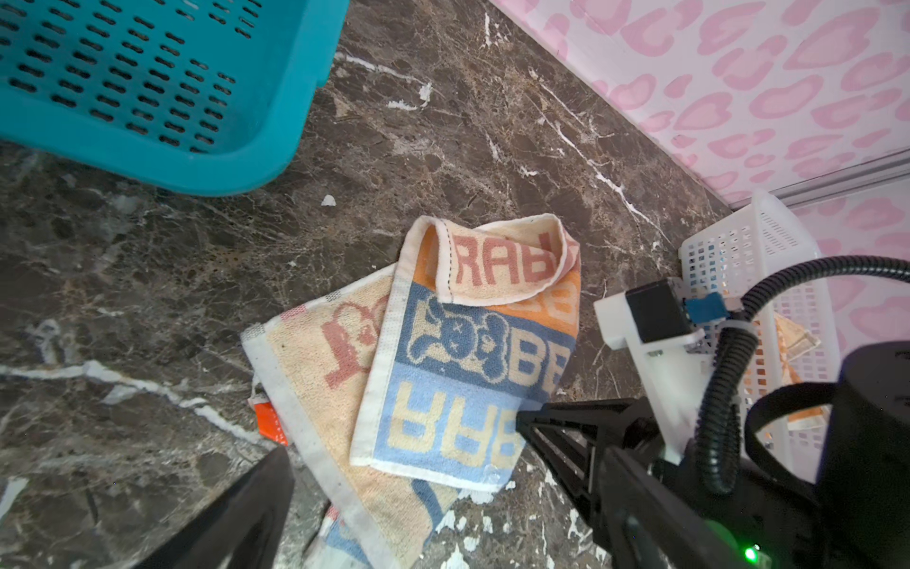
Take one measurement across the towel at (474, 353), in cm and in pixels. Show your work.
Actual span ≈ 27.2 cm
Edge pixels: (305, 462), (578, 287)
Apparent span = √((578 − 305)² + (462 − 287)²) = 324 px
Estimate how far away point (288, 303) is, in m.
0.214
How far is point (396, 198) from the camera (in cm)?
26.5
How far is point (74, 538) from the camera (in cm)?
15.2
